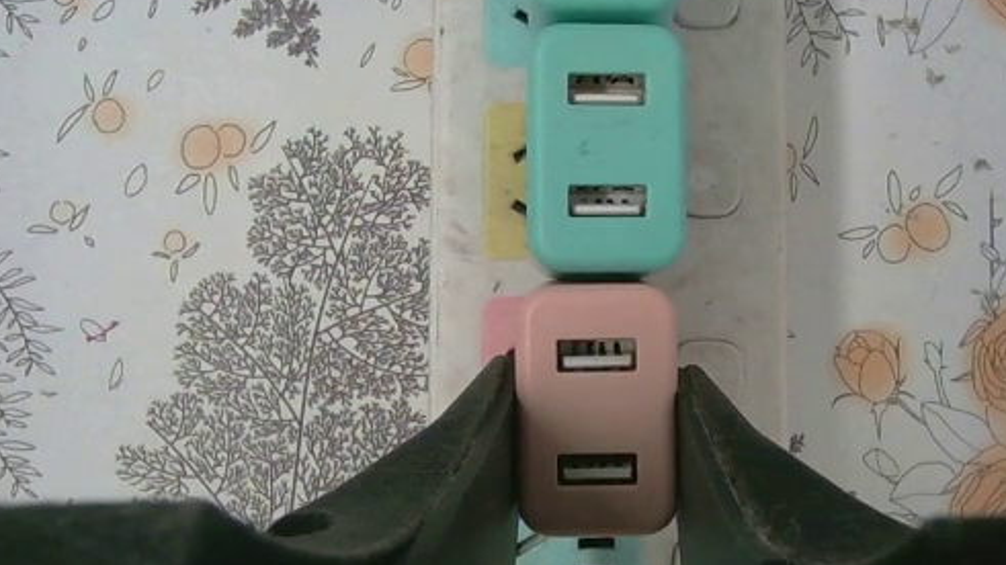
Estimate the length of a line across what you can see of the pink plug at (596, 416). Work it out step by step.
Actual size ≈ 3.9 cm
Edges: (596, 283), (596, 535)
Apparent size = 535 - 283 = 252 px
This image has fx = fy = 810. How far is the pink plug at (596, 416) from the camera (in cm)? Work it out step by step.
Depth = focal length × actual size / apparent size = 810 × 3.9 / 252 = 12.5 cm
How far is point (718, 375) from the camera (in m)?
0.17
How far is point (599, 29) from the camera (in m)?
0.13
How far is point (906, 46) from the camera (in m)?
0.21
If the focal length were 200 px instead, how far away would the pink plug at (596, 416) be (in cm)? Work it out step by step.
Depth = focal length × actual size / apparent size = 200 × 3.9 / 252 = 3.1 cm
